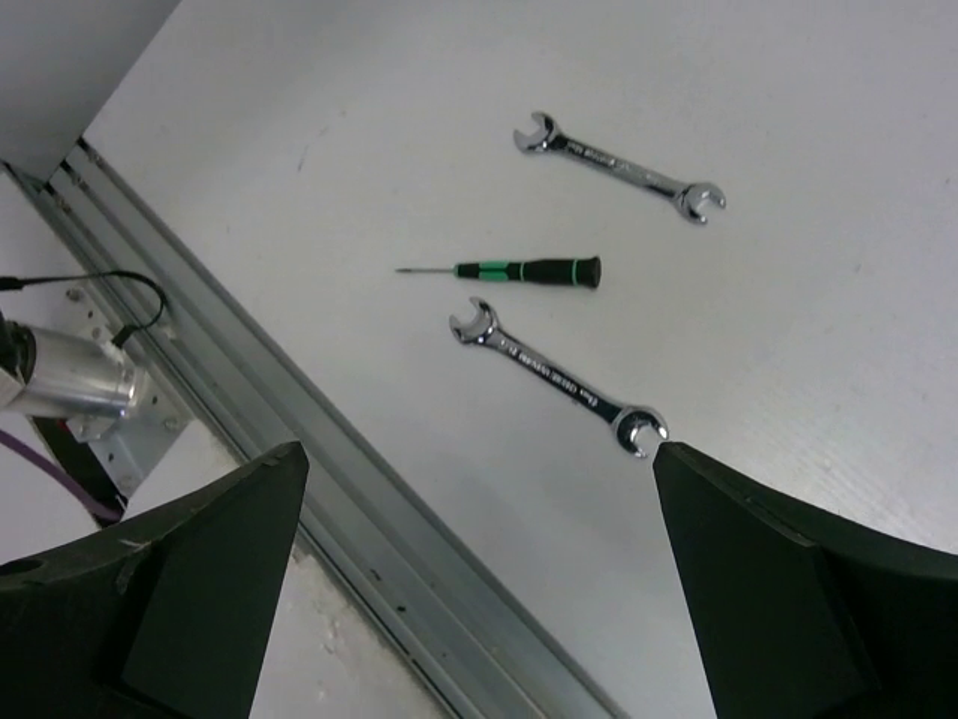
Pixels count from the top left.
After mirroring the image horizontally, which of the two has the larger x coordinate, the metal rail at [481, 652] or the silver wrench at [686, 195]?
the metal rail

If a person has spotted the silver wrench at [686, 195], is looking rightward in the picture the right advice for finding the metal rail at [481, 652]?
no

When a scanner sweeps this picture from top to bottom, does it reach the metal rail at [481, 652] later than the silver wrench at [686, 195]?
yes

